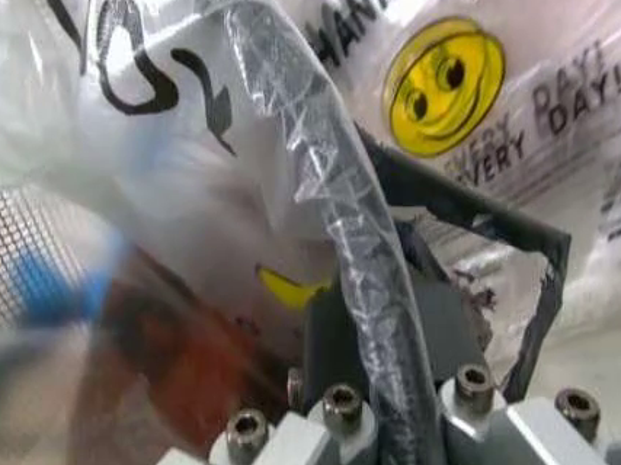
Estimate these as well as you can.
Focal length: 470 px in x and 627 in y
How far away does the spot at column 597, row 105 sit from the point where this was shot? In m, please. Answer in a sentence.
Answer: The estimated depth of the spot at column 597, row 105 from the camera is 0.313 m.
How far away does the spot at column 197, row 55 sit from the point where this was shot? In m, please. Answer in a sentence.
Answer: The estimated depth of the spot at column 197, row 55 from the camera is 0.120 m.
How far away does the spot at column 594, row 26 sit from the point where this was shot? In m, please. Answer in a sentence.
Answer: The estimated depth of the spot at column 594, row 26 from the camera is 0.300 m.
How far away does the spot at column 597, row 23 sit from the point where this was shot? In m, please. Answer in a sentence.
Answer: The estimated depth of the spot at column 597, row 23 from the camera is 0.298 m.
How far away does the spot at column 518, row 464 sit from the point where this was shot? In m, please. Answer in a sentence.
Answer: The estimated depth of the spot at column 518, row 464 from the camera is 0.077 m.
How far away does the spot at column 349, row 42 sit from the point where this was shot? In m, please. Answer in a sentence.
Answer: The estimated depth of the spot at column 349, row 42 from the camera is 0.414 m.
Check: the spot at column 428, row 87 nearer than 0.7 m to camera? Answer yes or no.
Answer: yes
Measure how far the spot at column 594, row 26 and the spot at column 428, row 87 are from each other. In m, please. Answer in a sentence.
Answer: The real-world distance between the spot at column 594, row 26 and the spot at column 428, row 87 is approximately 0.117 m.
